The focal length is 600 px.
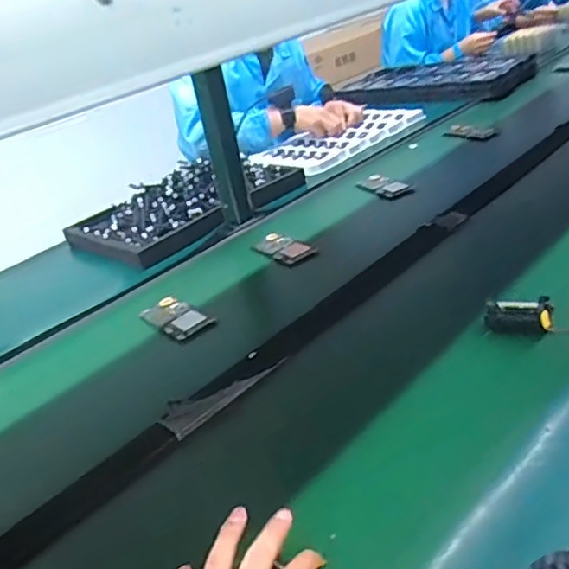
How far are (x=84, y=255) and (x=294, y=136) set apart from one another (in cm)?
62.9

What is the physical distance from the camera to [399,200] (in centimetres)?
112.6

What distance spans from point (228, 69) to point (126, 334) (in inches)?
35.60

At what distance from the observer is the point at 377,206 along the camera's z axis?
113.1 centimetres

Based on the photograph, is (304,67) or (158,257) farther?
(304,67)

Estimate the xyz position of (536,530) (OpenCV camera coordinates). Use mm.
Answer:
(203, 199, 483)

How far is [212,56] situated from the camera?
0.737 ft

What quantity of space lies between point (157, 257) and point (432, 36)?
4.671 feet

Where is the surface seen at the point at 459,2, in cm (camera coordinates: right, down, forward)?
(61.1, -98.5, 208.9)

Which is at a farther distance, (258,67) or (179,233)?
(258,67)

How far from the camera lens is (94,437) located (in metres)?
0.764

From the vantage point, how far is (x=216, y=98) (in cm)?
101.0

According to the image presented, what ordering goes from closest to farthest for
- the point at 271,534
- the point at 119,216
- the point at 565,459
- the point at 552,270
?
the point at 271,534
the point at 565,459
the point at 552,270
the point at 119,216

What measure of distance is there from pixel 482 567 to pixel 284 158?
105.6 centimetres

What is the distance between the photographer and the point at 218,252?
1170 millimetres

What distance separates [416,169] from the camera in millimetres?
1306

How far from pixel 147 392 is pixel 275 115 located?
0.871 metres

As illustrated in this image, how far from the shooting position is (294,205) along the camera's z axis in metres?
1.230

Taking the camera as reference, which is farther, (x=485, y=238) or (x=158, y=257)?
(x=485, y=238)

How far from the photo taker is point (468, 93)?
1.560 meters

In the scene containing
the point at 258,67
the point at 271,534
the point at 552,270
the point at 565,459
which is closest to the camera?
the point at 271,534

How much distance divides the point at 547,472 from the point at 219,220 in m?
0.741

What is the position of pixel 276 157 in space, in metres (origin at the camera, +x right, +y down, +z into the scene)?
(-0.019, -0.295, 1.391)
